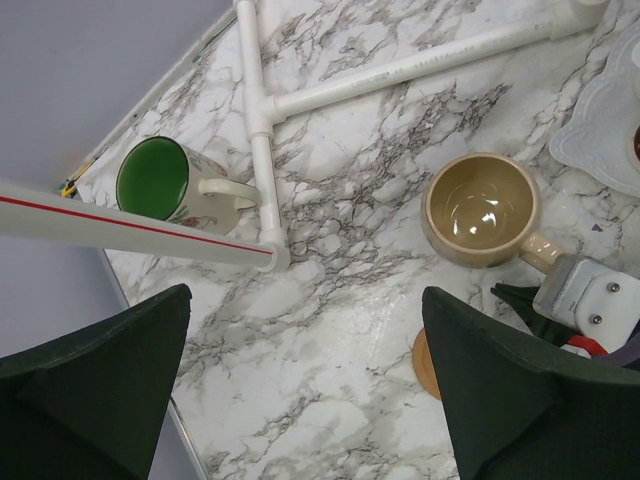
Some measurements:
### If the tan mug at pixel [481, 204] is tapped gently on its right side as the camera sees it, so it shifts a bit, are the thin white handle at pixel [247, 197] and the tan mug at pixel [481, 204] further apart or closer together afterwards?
Closer together

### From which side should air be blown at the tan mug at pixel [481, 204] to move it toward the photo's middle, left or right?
Right

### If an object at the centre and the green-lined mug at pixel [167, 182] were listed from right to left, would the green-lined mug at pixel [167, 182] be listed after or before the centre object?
After

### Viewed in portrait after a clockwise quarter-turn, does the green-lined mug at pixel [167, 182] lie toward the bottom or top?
Top

